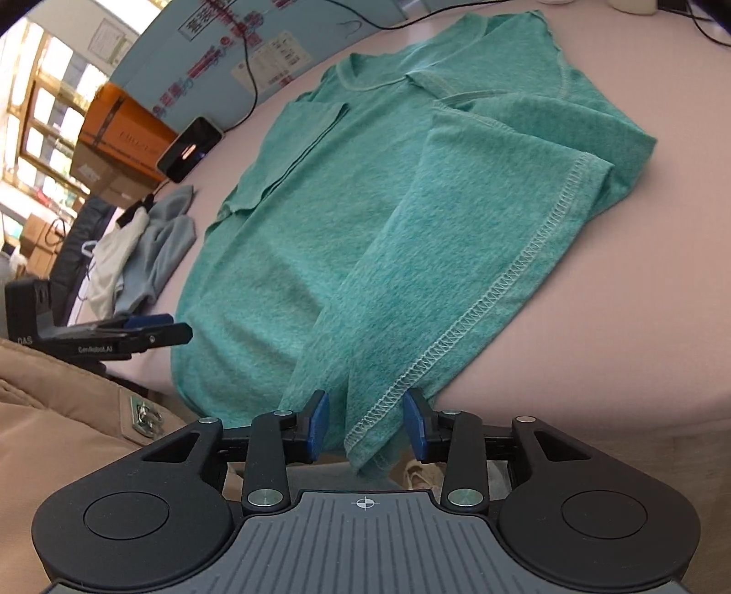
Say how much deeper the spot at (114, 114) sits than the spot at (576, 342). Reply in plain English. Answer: The gap is 32.9 cm.
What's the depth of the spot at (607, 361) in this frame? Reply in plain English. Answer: Roughly 12.3 cm.
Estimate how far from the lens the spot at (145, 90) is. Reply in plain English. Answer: The depth is 43.4 cm.
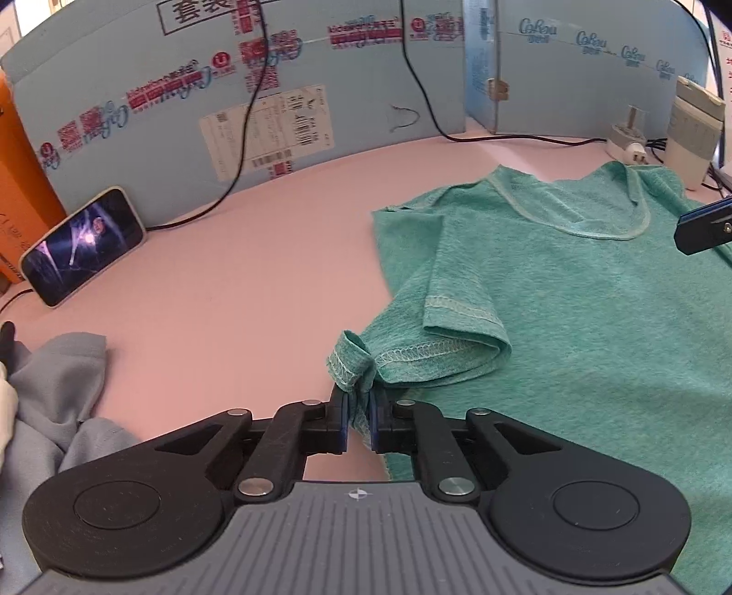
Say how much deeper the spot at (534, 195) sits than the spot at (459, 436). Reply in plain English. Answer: The gap is 17.6 cm.
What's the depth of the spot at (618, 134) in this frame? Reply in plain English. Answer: Roughly 30.0 cm.
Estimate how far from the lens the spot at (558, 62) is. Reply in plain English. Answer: The depth is 28.5 cm.
